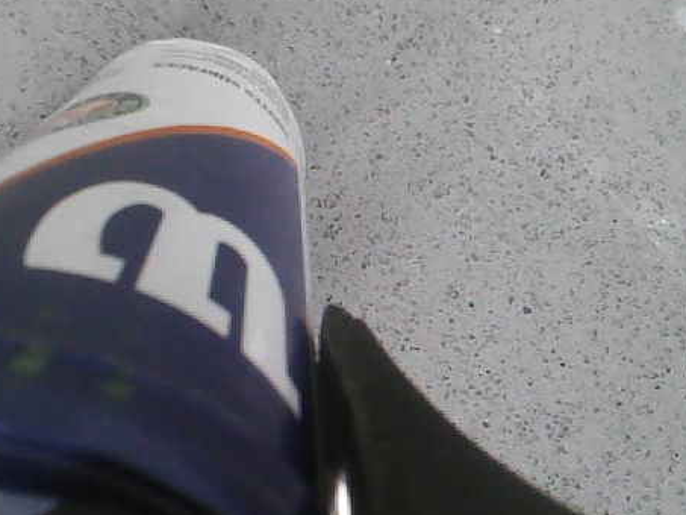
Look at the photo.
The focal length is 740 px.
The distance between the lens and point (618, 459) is 12.0 inches.
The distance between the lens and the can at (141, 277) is 3.7 inches.
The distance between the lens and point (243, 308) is 4.0 inches.
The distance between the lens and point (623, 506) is 12.0 inches.
